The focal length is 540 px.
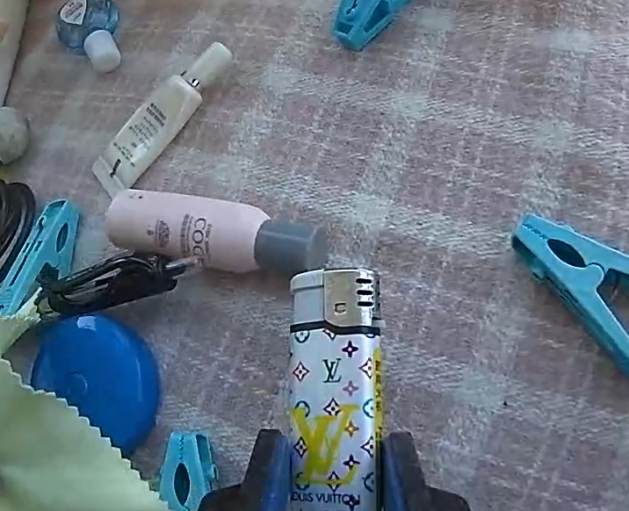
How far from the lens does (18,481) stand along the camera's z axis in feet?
0.374

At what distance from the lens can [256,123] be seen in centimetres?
17.6

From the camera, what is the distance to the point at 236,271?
0.151 metres

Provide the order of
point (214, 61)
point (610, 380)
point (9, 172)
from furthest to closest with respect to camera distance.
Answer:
1. point (9, 172)
2. point (214, 61)
3. point (610, 380)

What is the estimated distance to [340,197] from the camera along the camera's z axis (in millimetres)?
159

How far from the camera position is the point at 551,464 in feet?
0.396

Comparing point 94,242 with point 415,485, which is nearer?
point 415,485

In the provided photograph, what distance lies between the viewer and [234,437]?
0.146 meters

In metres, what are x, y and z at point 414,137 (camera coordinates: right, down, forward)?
(0.030, -0.036, 0.159)

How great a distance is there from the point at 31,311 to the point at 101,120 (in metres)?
0.083

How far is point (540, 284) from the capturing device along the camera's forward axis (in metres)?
0.135

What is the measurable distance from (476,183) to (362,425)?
0.261ft

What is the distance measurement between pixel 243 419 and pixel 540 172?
110 millimetres

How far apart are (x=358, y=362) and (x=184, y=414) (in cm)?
6.9

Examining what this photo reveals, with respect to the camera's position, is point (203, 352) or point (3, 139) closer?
point (203, 352)

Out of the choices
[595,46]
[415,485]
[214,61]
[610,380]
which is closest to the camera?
[415,485]

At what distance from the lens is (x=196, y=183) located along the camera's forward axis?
176 millimetres

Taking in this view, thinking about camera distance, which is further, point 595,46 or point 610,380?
point 595,46

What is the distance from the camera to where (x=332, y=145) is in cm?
16.6

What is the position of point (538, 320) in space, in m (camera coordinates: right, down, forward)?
(0.059, 0.016, 0.133)

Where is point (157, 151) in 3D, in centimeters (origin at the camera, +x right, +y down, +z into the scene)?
(-5.4, -3.7, 18.1)

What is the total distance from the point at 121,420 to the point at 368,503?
0.256ft

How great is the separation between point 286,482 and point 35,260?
11.6cm
